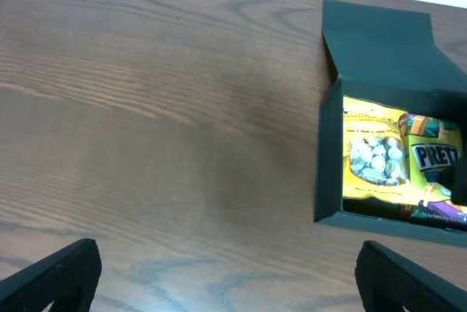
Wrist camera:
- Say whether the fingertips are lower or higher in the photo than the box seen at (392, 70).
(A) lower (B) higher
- A
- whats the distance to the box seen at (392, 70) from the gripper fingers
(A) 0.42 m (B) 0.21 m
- A
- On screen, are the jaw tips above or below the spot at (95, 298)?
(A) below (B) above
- B
